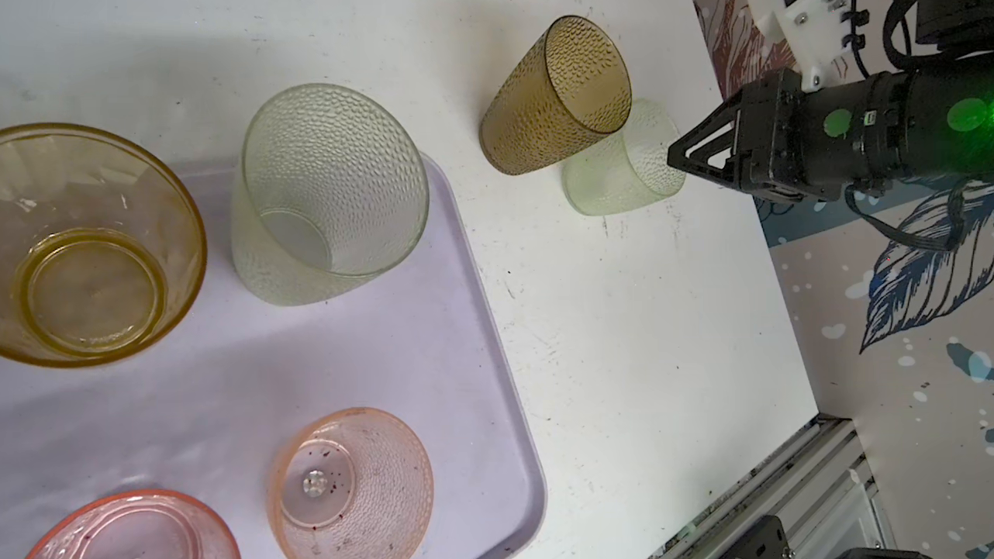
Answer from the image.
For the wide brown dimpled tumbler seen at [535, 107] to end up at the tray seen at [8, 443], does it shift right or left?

Left.

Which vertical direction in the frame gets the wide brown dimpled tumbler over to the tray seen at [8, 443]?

Down.

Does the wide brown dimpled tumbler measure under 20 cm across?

Yes.

